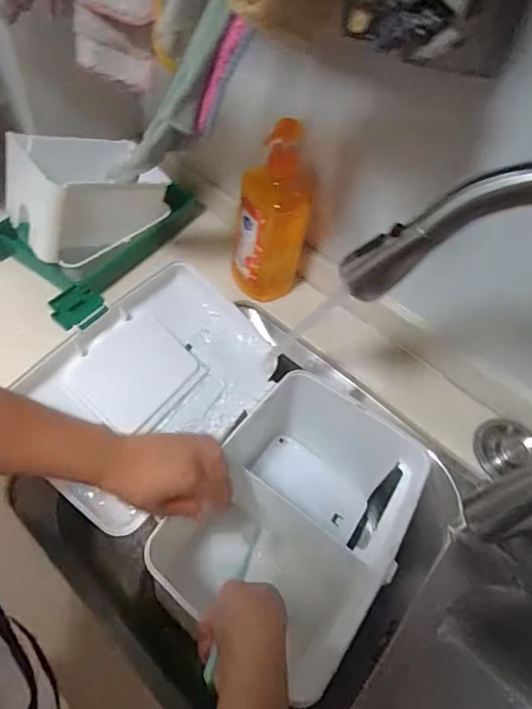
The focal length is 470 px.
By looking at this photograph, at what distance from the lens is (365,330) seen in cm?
66.3

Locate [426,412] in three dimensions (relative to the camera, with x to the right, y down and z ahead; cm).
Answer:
(22.0, 7.8, 67.5)

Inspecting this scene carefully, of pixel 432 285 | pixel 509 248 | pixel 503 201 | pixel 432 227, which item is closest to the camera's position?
pixel 503 201

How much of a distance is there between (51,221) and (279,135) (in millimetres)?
321

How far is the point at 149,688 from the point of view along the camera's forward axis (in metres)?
0.43

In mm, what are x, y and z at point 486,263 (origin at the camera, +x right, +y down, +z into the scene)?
(258, -109, 565)

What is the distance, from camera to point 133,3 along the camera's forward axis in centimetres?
40.6

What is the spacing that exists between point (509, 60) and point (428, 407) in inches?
16.73

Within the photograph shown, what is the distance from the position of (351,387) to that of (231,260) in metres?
0.24

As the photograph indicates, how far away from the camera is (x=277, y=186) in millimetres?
546

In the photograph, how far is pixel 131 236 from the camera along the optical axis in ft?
2.13

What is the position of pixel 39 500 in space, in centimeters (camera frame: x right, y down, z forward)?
(-24.3, 15.5, 50.3)

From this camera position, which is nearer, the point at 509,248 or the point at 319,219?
the point at 509,248

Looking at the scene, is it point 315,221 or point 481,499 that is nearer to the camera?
point 481,499

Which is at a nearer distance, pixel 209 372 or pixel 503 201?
pixel 503 201

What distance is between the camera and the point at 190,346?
0.60m

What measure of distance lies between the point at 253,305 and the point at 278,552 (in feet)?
1.09

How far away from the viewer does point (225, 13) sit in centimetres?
34.2

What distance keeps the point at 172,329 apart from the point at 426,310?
0.33m

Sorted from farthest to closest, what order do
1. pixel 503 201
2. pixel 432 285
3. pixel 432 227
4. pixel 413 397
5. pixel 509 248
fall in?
pixel 413 397, pixel 432 285, pixel 509 248, pixel 432 227, pixel 503 201

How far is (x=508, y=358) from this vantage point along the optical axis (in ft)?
1.99

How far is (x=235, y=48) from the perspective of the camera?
1.197 ft

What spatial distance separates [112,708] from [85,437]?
0.23 metres
